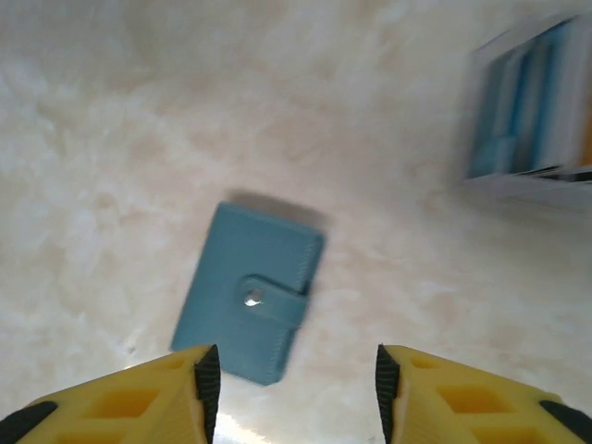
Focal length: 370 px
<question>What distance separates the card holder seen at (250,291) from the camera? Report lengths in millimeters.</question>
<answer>233 mm or so.</answer>
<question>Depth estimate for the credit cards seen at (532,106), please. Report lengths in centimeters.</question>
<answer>20.8 cm.</answer>
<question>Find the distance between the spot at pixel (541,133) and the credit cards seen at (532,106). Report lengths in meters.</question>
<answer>0.020 m</answer>
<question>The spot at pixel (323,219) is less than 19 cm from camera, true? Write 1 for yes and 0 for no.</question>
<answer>0</answer>
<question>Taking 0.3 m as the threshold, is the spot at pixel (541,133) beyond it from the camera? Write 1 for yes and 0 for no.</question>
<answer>0</answer>
